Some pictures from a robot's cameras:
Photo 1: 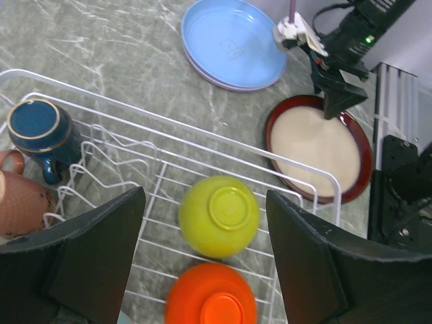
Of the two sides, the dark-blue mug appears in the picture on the left.
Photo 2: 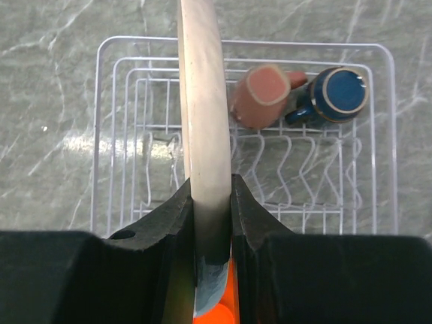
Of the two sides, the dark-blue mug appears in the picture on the right.
